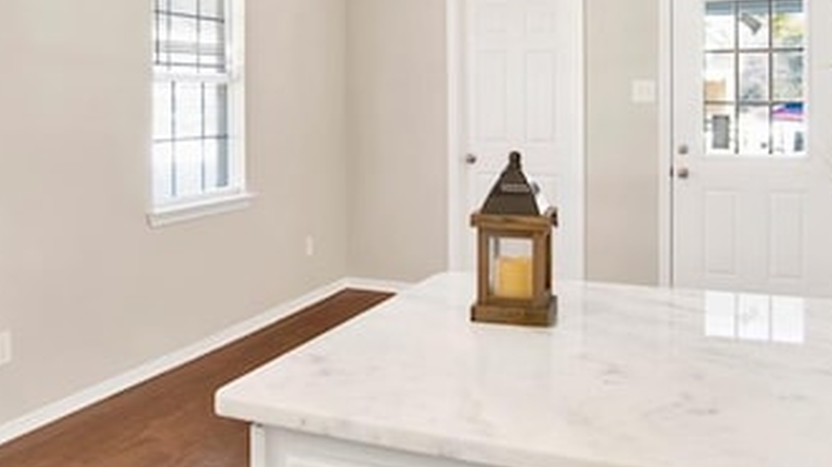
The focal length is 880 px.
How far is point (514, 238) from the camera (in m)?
1.558
